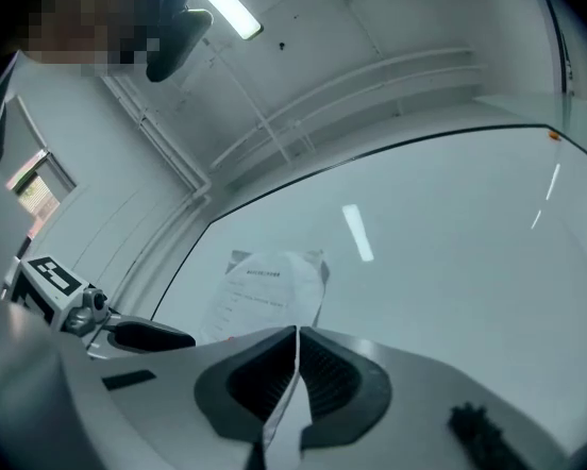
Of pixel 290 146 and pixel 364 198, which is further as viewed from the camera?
pixel 290 146

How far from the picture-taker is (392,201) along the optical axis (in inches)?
7.81

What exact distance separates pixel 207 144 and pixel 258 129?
42.65 inches

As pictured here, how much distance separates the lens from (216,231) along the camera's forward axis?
539 mm

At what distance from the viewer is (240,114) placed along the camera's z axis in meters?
1.962

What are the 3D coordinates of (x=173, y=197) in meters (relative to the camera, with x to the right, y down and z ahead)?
(-1.615, -0.532, 1.896)

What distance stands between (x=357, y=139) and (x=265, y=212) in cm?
150.6

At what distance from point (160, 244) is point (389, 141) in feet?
8.373

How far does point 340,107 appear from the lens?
56.98 inches

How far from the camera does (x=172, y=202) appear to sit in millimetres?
1866

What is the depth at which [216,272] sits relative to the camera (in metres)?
0.331

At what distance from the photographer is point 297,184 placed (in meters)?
0.418

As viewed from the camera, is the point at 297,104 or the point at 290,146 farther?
the point at 290,146

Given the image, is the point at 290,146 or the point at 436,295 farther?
the point at 290,146

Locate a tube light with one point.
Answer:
(228, 15)

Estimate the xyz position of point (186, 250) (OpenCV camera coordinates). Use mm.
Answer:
(-1398, 183, 1889)

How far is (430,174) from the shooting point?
7.50 inches

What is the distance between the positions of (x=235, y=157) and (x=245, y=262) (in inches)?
94.28
